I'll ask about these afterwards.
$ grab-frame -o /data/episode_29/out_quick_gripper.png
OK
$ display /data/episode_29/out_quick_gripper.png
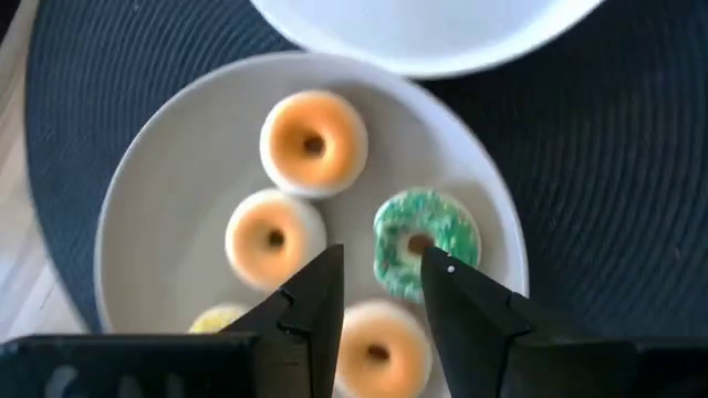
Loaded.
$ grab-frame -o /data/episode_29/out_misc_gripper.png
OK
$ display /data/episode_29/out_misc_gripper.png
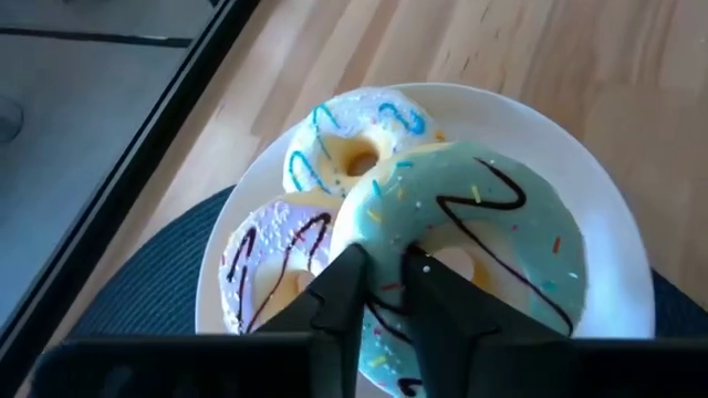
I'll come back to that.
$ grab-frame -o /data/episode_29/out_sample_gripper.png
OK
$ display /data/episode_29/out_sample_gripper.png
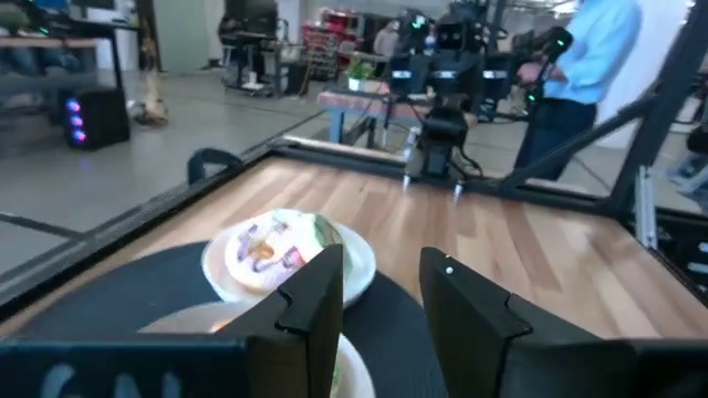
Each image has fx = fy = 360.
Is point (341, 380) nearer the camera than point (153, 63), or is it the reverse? point (341, 380)
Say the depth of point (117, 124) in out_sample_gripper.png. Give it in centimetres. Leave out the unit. 326
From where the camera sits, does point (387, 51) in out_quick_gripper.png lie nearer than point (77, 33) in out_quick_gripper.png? yes
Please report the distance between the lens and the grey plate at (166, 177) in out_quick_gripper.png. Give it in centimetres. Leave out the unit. 18
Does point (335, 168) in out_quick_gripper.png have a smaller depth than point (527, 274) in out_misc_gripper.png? no
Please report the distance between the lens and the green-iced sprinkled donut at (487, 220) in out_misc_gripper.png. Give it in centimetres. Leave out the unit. 10
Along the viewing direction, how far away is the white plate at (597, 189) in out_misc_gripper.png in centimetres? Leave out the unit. 14
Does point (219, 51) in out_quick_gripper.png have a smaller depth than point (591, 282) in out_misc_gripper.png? no
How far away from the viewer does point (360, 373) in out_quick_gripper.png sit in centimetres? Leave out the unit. 16
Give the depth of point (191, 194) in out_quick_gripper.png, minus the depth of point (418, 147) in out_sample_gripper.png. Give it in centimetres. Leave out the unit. -59
